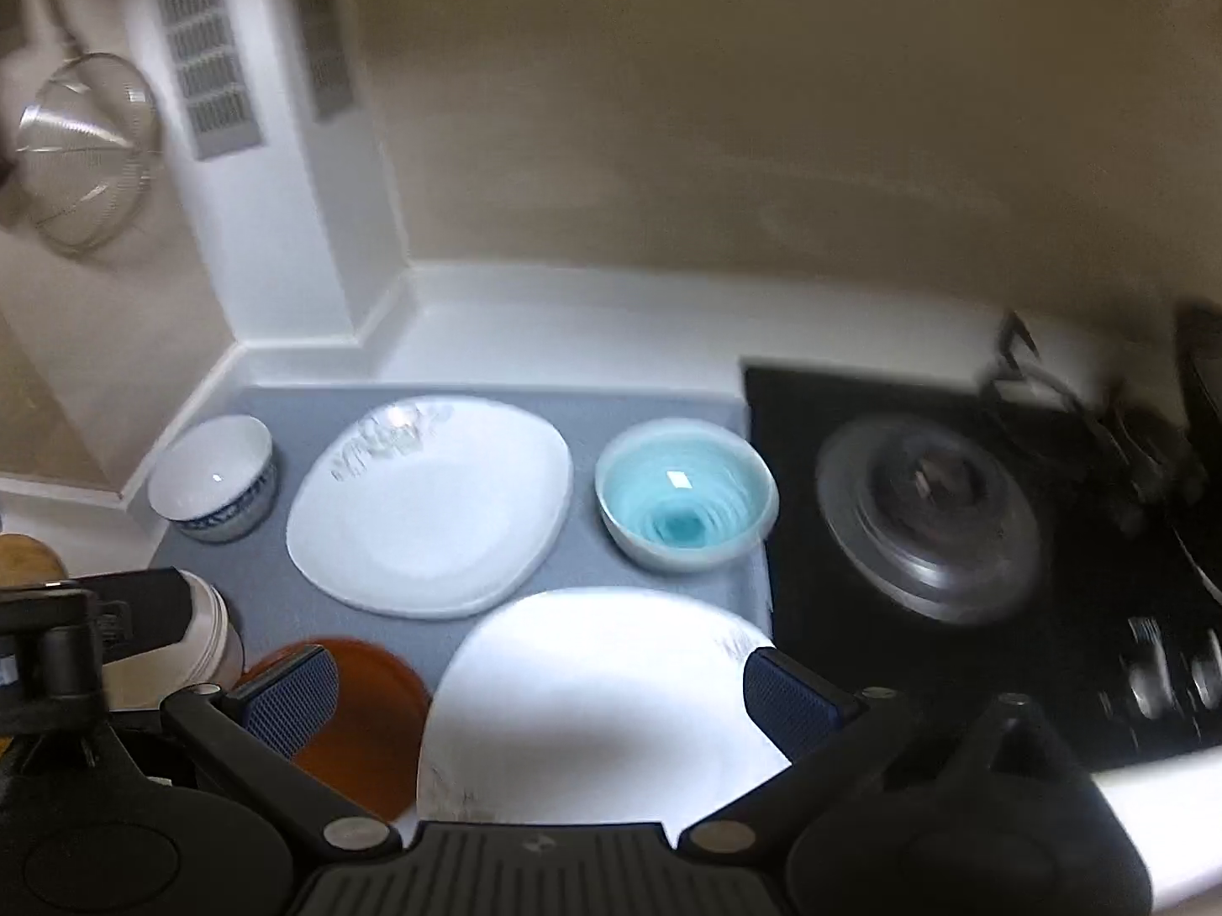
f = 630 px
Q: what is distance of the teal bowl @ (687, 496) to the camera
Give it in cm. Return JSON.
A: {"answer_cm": 45.6}
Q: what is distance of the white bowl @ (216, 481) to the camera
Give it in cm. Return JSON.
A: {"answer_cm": 44.7}
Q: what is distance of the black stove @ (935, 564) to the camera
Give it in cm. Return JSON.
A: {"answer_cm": 39.2}
